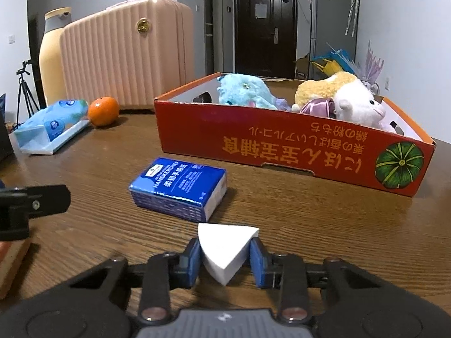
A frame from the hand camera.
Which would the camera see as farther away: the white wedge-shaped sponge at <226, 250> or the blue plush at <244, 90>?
The blue plush is further away.
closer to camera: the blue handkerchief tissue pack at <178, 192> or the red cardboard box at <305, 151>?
The blue handkerchief tissue pack, it seems.
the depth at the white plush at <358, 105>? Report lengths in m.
Estimated at 0.231 m.
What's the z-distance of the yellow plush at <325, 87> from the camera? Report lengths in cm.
The camera is 28.7 cm from the yellow plush at <325, 87>.
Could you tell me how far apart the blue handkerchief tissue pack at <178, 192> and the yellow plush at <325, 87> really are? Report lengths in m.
0.242 m or so.
